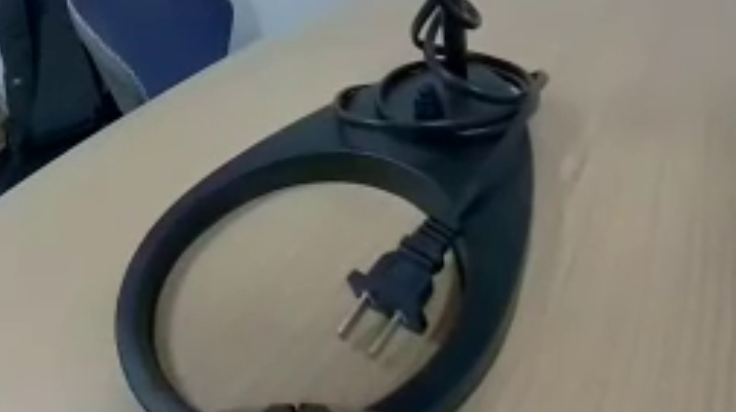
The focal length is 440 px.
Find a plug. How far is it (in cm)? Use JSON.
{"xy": [398, 290], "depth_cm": 13.9}
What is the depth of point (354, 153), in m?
0.190
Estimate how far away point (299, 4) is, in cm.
126.7
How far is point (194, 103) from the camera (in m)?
0.309
